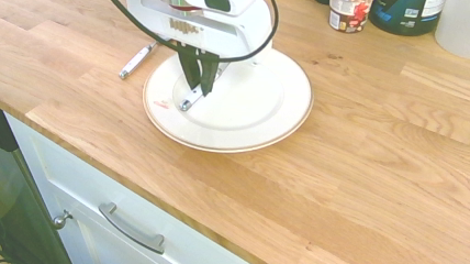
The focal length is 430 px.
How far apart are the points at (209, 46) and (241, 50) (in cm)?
4.7
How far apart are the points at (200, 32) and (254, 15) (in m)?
0.082
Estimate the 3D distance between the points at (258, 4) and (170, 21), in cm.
12.2
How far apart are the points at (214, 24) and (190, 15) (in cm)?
3.4
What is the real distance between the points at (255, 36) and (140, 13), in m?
0.174
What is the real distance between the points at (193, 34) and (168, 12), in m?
0.042
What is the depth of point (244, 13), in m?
0.472
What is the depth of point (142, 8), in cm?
56.1
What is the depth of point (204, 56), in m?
0.565
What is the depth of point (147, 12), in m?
0.561
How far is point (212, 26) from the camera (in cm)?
51.3
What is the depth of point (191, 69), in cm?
59.8
